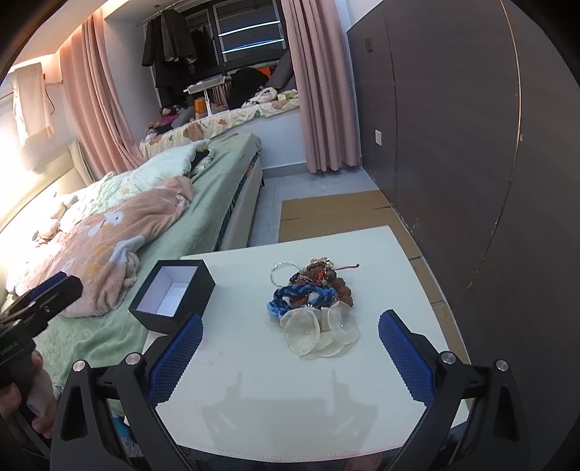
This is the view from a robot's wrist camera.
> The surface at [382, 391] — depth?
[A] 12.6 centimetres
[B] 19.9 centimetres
B
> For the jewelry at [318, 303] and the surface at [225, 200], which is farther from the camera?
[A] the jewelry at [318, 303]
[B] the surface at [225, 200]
B
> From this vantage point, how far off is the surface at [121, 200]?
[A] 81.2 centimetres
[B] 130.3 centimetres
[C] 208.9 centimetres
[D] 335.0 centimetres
A
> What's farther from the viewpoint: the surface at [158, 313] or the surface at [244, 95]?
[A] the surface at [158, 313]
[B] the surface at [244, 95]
B
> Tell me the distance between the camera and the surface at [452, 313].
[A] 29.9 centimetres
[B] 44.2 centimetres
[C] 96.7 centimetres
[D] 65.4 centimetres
D
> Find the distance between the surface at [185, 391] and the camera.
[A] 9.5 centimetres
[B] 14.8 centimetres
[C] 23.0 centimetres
C
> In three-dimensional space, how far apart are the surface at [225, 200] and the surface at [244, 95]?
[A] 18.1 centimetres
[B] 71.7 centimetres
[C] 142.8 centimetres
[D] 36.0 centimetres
C
